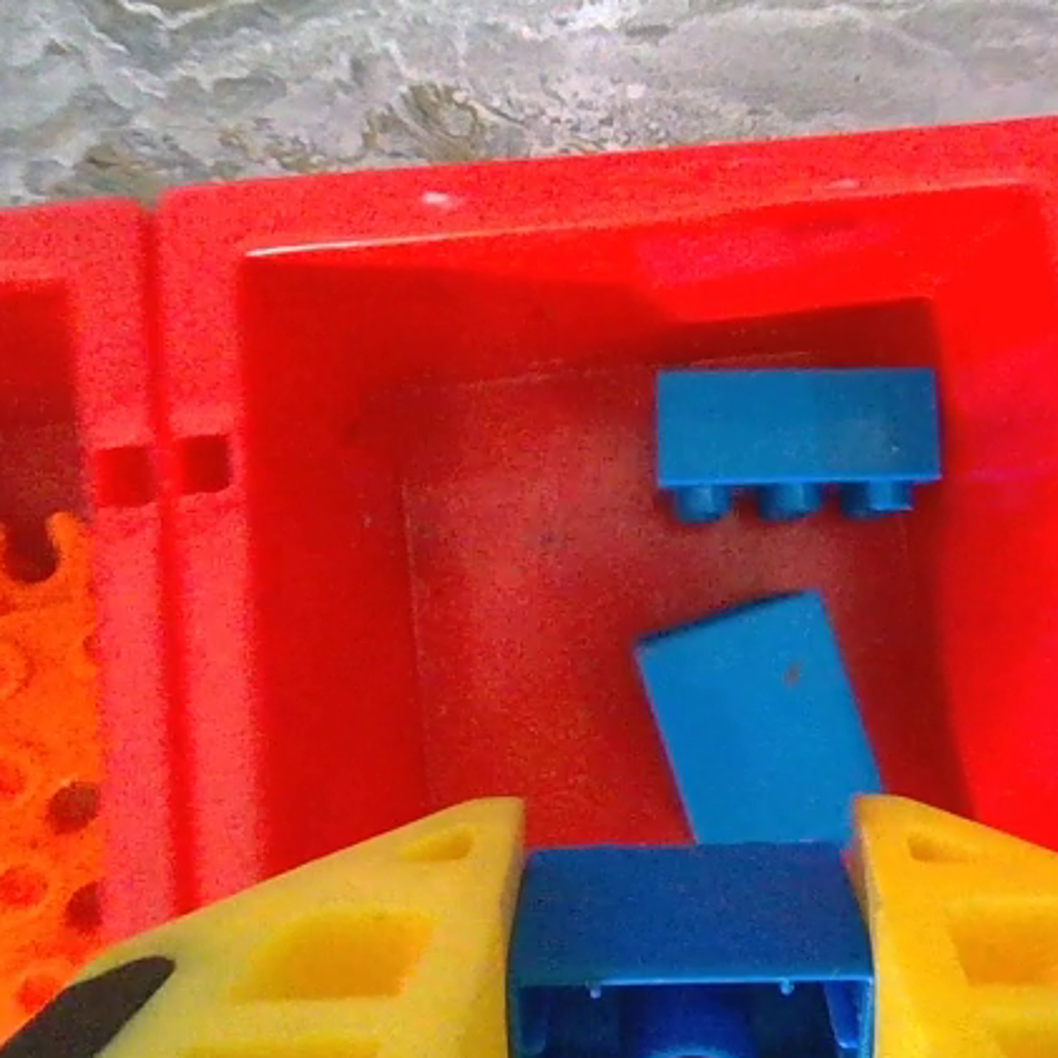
1. For the blue lego @ x=785, y=436 to reach the blue brick @ x=750, y=694, which vertical direction in the image does it need to move?
down
2. Assess: is the blue lego @ x=785, y=436 too wide for a finger spread of 4.8 cm? Return a boolean.
false
3. Horizontal centring check: should the blue brick @ x=750, y=694 move left or right, with the camera held still?
left
4. Move the blue lego @ x=785, y=436, not the camera: which way, horizontally, gets it centred in the image?
left
